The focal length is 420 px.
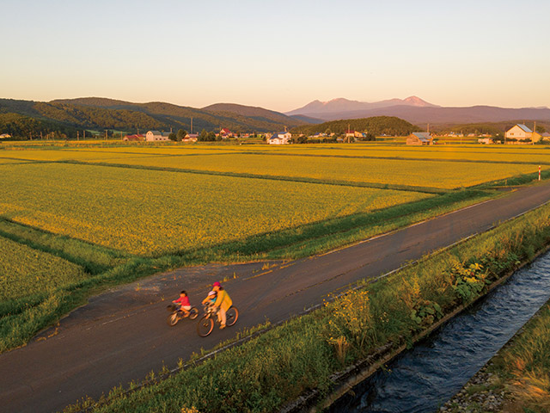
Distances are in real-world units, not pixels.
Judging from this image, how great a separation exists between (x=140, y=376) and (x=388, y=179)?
4012 cm

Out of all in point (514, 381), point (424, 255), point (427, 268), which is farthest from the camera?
point (424, 255)

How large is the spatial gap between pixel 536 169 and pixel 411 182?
23.4m

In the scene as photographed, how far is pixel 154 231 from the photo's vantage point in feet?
69.1

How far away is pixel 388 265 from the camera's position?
1579cm

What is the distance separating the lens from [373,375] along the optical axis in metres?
9.36

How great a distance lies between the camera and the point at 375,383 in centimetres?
925

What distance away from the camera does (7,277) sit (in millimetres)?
14304

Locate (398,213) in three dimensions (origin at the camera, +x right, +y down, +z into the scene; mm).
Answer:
(7694, 458, 26602)

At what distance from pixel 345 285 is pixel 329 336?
4.19 metres

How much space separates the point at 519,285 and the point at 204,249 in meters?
12.0

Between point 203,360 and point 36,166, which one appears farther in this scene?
point 36,166

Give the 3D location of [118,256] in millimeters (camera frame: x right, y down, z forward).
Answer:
(-6240, 2000, 16692)

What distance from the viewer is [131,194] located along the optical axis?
34120 mm

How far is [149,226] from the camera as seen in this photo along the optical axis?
72.4 ft

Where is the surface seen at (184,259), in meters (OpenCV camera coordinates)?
(-3.56, 2.07, 16.50)

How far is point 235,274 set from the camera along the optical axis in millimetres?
14722

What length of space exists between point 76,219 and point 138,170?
107 ft

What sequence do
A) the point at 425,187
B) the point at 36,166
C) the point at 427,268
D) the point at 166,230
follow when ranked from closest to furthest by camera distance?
the point at 427,268, the point at 166,230, the point at 425,187, the point at 36,166

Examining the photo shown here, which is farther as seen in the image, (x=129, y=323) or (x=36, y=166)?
(x=36, y=166)

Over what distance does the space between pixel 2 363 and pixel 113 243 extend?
9978 mm

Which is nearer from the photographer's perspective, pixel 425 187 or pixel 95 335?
pixel 95 335

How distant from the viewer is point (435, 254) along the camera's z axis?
1696 centimetres
